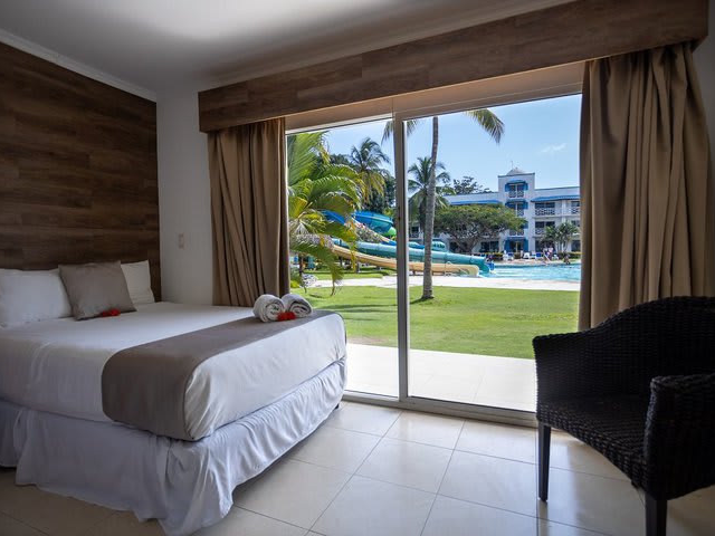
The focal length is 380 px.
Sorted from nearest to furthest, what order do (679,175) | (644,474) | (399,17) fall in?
(644,474) → (679,175) → (399,17)

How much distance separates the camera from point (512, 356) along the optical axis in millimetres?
3736

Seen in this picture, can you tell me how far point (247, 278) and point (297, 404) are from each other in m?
1.27

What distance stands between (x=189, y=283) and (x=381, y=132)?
218 centimetres

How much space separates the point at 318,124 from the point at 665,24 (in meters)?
2.05

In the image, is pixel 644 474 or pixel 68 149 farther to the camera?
pixel 68 149

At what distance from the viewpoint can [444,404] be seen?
2.57 m

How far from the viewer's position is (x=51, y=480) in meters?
1.80

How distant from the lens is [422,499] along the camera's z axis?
1.69m

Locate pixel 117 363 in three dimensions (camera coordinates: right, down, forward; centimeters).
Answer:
(-101, 40, 161)

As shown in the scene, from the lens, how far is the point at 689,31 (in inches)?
69.0

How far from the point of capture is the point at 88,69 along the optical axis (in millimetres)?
2951

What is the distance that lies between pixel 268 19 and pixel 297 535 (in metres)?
2.73

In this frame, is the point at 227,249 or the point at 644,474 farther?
the point at 227,249

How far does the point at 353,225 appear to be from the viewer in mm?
3803

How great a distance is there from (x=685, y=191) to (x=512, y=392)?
1795 mm

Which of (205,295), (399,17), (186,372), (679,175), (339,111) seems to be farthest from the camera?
(205,295)

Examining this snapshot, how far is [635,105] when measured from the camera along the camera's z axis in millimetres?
1931

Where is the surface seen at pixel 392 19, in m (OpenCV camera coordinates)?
(0.22, -1.52, 2.32)

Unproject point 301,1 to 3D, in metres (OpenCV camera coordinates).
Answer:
(-0.32, -1.51, 2.16)

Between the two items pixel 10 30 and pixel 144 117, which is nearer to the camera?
pixel 10 30

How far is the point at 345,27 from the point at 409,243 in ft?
4.76

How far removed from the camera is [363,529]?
5.00 ft
